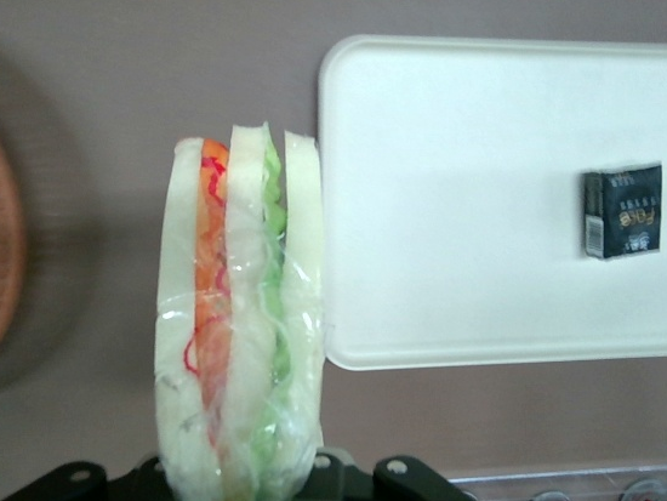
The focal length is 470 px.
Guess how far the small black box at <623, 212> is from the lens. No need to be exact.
385 millimetres
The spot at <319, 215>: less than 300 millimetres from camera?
Yep
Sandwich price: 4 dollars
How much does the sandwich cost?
The sandwich costs 4 dollars.
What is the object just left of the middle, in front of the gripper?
It is a sandwich in clear plastic wrap.
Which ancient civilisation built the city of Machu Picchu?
The Inca
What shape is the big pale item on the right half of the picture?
Rectangle with rounded corners
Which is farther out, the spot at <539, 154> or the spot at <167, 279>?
The spot at <539, 154>
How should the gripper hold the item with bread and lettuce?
Hold it gently so the soft bread doesn't get squashed.
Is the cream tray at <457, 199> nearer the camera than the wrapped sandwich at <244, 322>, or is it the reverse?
The wrapped sandwich
